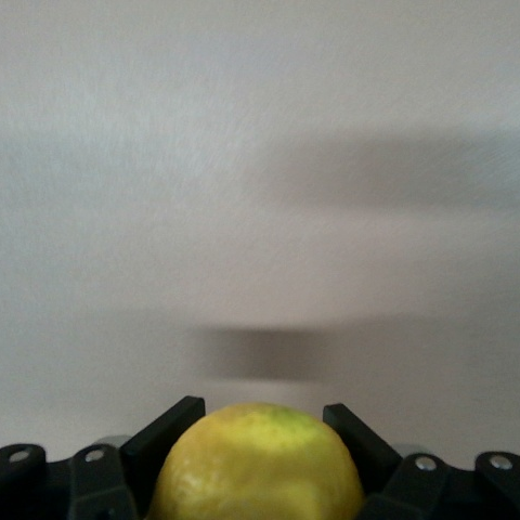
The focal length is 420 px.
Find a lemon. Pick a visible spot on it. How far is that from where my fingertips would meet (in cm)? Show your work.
Where the fingertips would meet: pixel (265, 423), depth: about 16.4 cm
Lemon: pixel (256, 460), depth: about 10.7 cm
Forward = object depth - fingertip depth = 10.7 - 16.4 = -5.7 cm
Right of the fingertips: about 0.1 cm
Down from the fingertips: about -1.2 cm
Straight-line distance = sqrt(forward^2 + right^2 + down^2) = sqrt((-5.7)^2 + 0.1^2 + (-1.2)^2) = 5.8 cm
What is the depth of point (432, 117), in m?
0.18
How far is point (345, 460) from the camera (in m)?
0.11
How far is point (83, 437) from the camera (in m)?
0.23
